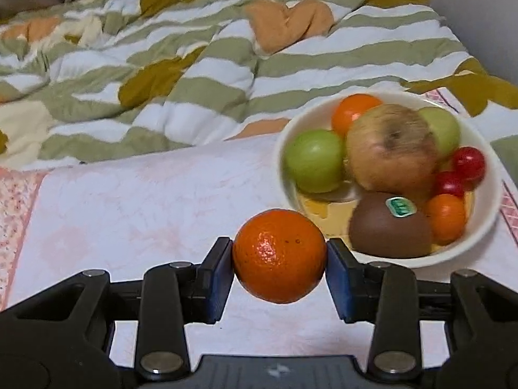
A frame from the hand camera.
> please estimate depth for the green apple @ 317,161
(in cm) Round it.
Approximately 32 cm.
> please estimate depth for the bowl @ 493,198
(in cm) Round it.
Approximately 29 cm.
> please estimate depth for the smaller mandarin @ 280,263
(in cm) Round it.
Approximately 13 cm.
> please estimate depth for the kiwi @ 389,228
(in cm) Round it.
Approximately 27 cm.
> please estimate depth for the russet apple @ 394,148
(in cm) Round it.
Approximately 28 cm.
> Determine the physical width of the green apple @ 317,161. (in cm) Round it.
Maybe 5 cm.
